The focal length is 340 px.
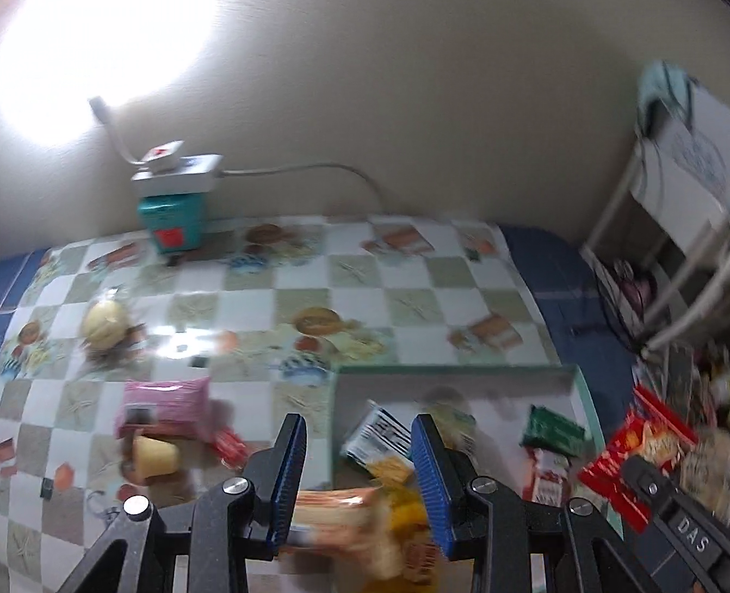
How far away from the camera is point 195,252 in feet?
1.400

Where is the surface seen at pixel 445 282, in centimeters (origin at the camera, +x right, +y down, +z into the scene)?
(10.8, -2.1, 44.1)

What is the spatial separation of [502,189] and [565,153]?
0.145 metres

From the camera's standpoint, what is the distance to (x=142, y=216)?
36.1 centimetres

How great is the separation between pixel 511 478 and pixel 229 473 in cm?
26.8

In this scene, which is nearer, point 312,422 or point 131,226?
point 312,422

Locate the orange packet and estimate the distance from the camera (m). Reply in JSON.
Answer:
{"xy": [357, 514], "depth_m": 0.184}

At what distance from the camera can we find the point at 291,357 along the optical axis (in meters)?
0.335

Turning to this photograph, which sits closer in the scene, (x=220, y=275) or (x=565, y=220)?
(x=220, y=275)

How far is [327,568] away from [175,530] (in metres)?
0.222

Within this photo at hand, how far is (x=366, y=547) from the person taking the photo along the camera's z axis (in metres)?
0.173

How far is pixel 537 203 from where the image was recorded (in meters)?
0.547

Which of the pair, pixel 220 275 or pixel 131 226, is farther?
pixel 131 226

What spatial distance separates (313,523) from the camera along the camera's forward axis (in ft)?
0.593

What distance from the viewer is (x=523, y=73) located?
1.203 ft

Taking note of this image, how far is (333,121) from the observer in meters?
0.404

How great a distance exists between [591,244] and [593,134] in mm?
236

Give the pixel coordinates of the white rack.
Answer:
(711,269)

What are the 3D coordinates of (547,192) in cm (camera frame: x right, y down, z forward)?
(33.2, -20.0, 52.8)
